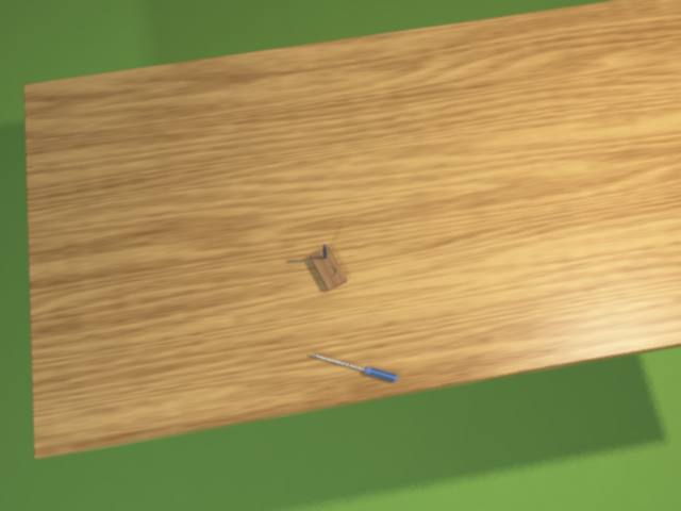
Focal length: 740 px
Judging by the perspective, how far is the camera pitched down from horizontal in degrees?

69

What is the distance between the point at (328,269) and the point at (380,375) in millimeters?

184

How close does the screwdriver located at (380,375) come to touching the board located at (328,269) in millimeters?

102

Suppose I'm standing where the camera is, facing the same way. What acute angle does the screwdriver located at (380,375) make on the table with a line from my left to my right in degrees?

16

